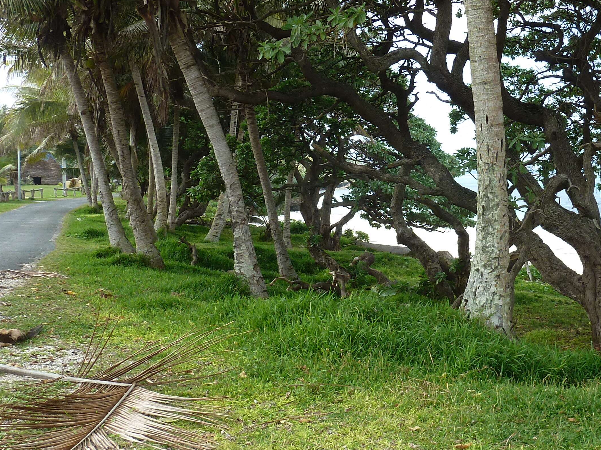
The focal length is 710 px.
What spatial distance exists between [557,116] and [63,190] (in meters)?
71.3

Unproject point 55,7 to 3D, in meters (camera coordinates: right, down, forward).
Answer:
(-4.21, -3.79, 12.56)

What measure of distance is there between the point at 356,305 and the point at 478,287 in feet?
3.70

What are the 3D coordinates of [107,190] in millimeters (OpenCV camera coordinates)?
(-3891, -731, 14882)

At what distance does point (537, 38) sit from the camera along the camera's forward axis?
10.8 meters

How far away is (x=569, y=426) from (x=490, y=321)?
6.48ft

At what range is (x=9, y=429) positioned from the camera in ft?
15.3

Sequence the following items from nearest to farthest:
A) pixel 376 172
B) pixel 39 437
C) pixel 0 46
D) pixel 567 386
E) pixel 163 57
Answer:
pixel 39 437 < pixel 567 386 < pixel 376 172 < pixel 163 57 < pixel 0 46

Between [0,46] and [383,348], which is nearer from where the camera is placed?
[383,348]

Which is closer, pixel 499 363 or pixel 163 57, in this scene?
pixel 499 363

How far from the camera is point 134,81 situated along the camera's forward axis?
57.8 ft

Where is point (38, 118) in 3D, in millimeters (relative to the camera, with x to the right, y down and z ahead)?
(-8933, -3715, 25264)

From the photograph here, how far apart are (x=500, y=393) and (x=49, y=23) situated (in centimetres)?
1091

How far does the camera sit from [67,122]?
2769cm

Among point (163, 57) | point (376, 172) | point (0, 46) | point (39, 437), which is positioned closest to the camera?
point (39, 437)

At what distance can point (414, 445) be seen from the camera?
4.20 meters

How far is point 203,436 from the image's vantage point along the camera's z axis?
4538 mm

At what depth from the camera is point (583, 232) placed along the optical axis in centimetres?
883

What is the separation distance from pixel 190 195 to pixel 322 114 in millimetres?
3877

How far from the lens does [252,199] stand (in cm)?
1747

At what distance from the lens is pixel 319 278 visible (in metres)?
14.9

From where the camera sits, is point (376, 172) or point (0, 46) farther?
point (0, 46)

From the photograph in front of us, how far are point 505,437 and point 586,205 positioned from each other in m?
5.45
